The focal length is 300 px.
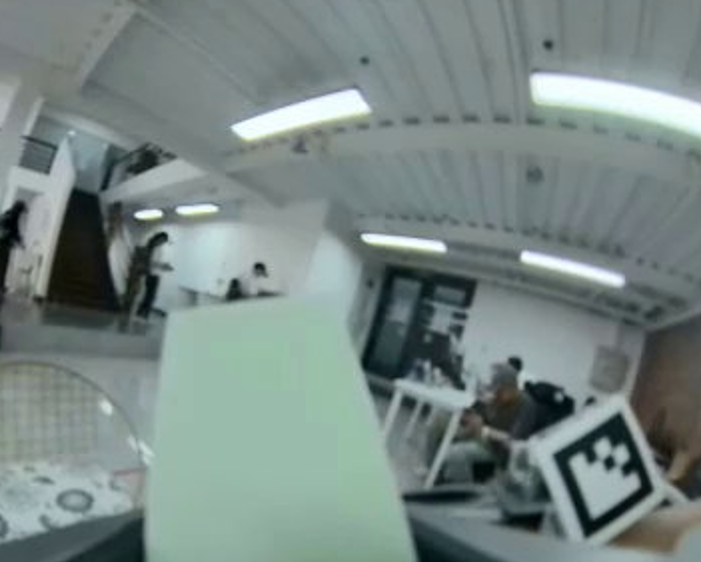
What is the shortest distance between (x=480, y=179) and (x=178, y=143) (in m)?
3.34

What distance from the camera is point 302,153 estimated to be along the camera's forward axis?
9.037 ft

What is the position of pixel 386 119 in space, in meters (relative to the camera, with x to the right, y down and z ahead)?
(0.349, -1.420, 2.663)

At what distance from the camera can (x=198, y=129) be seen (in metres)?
3.20

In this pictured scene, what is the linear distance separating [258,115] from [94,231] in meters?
4.91

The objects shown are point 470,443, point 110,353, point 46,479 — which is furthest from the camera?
point 110,353

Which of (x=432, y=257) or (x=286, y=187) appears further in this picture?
(x=432, y=257)

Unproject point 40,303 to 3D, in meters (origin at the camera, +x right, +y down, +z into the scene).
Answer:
(-4.409, 0.028, 2.961)

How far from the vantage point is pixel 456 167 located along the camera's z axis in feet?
10.17

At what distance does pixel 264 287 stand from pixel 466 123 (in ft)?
10.77

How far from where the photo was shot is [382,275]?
637.9cm

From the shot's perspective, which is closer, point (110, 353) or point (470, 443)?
point (470, 443)

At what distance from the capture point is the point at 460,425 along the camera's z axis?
7.001ft

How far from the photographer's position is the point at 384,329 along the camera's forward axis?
612.4cm

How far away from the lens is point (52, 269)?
3500mm

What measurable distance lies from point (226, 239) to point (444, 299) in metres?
4.15

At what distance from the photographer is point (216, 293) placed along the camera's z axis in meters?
4.83

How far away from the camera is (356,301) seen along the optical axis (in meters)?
5.66

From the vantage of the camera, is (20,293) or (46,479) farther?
(20,293)

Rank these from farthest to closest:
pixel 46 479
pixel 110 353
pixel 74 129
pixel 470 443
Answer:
pixel 74 129, pixel 110 353, pixel 470 443, pixel 46 479

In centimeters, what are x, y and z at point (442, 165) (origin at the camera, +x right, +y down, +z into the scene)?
(94.2, -118.4, 314.3)

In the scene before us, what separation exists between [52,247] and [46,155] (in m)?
3.13

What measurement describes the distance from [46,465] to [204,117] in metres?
3.48
